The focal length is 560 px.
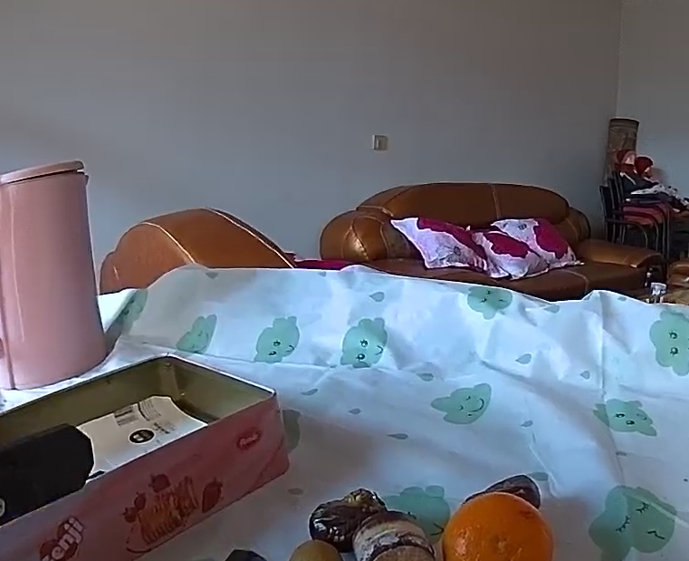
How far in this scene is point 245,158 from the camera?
2756 mm

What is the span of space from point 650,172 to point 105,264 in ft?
13.46

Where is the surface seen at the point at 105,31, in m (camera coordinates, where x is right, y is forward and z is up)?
(-1.182, 2.261, 1.187)

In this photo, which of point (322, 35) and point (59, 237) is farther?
point (322, 35)

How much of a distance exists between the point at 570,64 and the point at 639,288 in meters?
2.06

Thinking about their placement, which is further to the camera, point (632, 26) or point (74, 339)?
point (632, 26)

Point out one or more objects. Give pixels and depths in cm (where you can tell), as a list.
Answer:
- open pink tin (132,487): 25.0 cm
- pink kettle (29,275)

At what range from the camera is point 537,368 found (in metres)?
0.45

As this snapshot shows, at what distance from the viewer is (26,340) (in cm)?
50.5

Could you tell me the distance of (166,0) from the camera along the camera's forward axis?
238.7 cm

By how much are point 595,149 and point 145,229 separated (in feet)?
12.71

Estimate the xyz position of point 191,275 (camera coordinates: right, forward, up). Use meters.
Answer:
(-0.181, 0.639, 0.012)

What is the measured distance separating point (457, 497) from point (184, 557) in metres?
0.15

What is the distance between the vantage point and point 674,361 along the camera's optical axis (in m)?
0.41

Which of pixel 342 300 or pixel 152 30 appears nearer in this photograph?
pixel 342 300

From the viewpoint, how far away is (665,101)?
4038mm

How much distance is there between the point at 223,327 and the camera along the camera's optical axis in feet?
1.89

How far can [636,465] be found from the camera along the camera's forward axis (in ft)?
0.95
